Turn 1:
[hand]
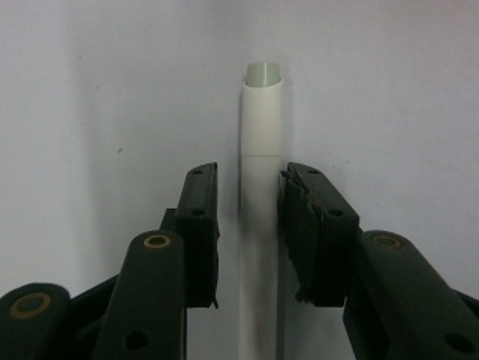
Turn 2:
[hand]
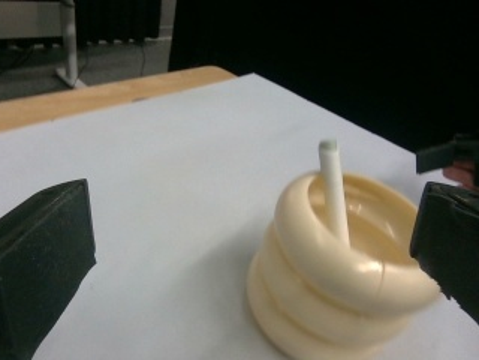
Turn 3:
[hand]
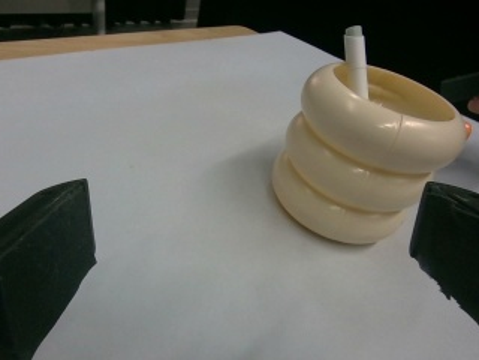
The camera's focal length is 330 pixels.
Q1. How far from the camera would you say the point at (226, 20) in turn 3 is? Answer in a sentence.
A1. The point at (226, 20) in turn 3 sits 150 centimetres from the camera.

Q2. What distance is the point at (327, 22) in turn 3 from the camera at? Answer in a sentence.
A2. The distance between the lens and the point at (327, 22) in turn 3 is 116 centimetres.

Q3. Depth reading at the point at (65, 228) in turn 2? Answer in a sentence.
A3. The point at (65, 228) in turn 2 has a depth from the camera of 7 centimetres.

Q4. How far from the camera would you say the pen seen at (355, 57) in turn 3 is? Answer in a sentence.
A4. The estimated depth of the pen seen at (355, 57) in turn 3 from the camera is 22 centimetres.

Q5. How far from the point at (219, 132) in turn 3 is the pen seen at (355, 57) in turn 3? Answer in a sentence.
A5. As the crow flies, the pen seen at (355, 57) in turn 3 to the point at (219, 132) in turn 3 is 14 centimetres.

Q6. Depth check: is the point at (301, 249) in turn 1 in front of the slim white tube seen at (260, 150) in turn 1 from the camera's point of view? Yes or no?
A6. Yes

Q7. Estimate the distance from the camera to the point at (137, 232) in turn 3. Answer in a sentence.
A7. The point at (137, 232) in turn 3 is at a depth of 20 centimetres.

